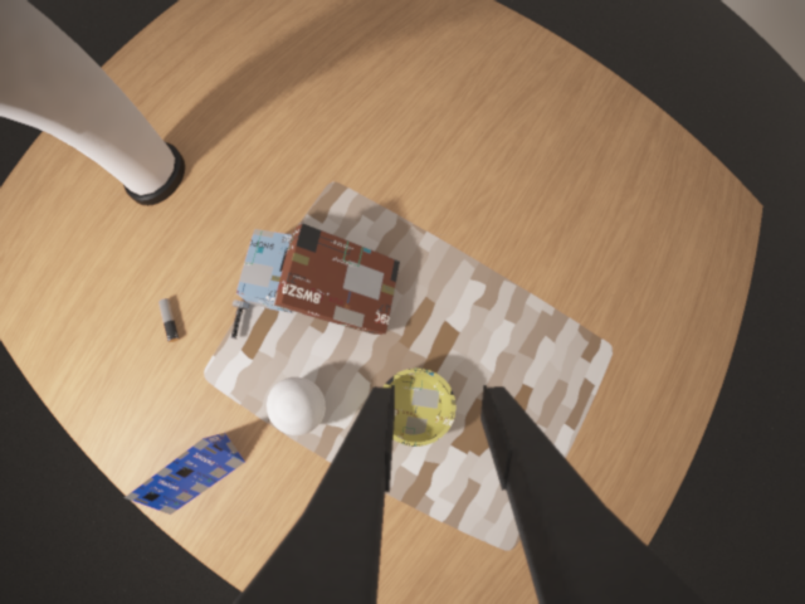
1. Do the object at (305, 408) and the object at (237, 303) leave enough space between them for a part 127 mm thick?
no
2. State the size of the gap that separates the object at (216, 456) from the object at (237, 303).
about 104 mm
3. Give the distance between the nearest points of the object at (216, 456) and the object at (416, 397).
about 158 mm
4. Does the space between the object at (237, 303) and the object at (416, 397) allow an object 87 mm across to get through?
yes
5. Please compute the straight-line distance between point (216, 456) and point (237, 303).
about 164 mm
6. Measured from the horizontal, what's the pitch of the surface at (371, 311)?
about 30°
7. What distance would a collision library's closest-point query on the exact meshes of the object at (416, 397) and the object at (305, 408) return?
about 52 mm
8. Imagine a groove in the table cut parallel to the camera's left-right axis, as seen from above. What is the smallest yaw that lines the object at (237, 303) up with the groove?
about 81°
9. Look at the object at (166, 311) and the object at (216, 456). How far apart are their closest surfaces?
about 118 mm
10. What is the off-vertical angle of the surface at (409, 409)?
about 90°
